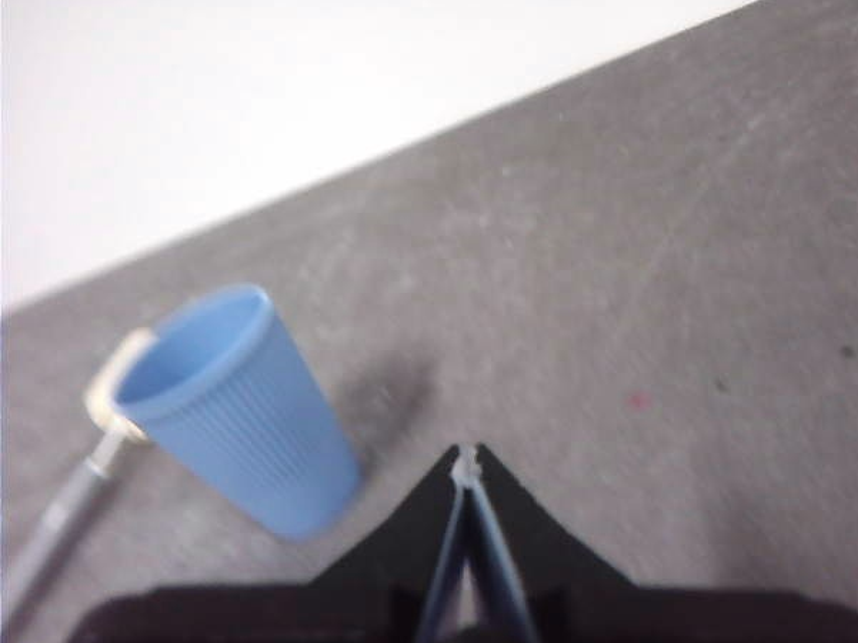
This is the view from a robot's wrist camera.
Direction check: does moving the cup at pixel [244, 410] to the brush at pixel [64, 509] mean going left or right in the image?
left
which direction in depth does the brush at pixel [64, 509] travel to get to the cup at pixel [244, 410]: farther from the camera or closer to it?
closer
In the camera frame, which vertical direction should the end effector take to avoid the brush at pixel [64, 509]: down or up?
up
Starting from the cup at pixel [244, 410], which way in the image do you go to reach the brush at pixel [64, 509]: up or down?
down
